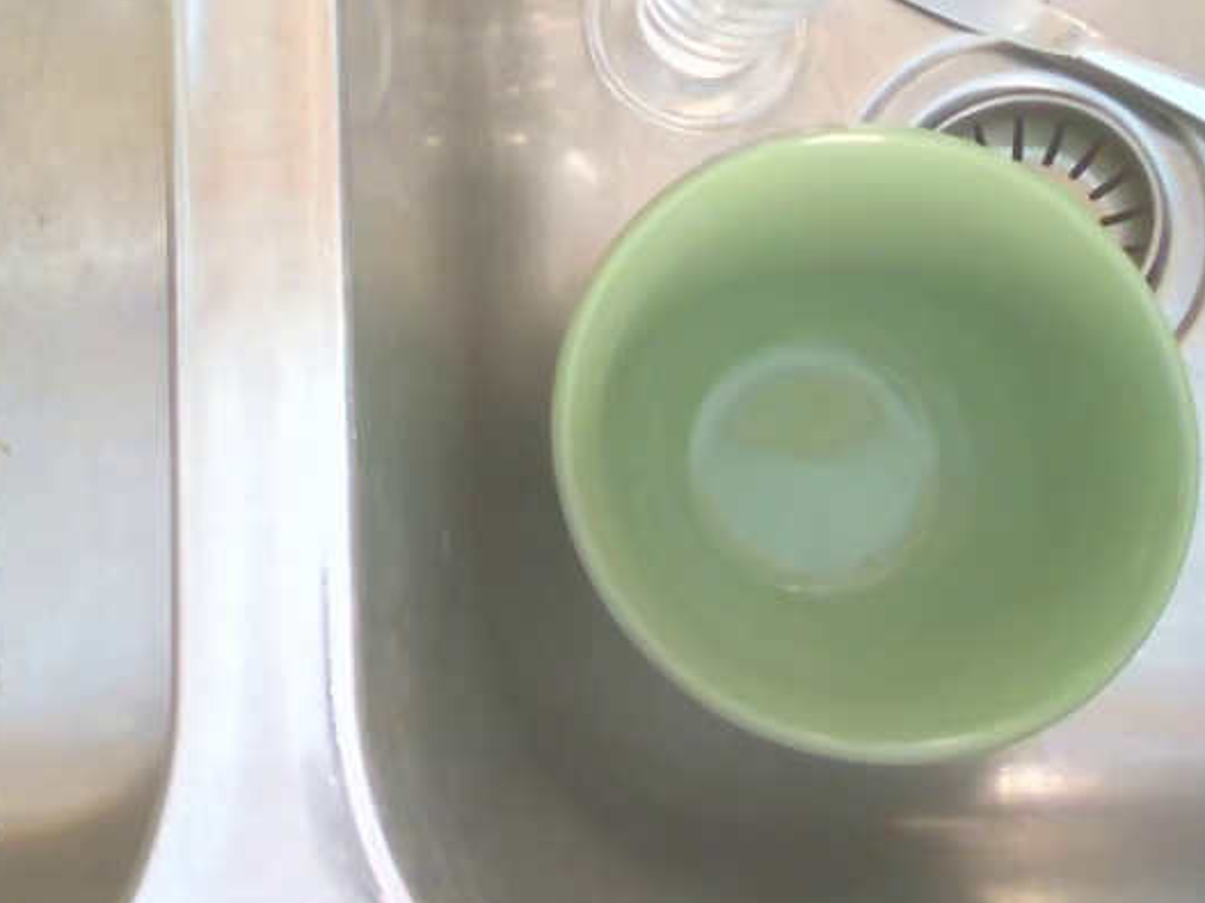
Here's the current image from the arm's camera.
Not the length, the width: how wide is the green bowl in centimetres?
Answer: 16.0
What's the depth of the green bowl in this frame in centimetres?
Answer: 41.0
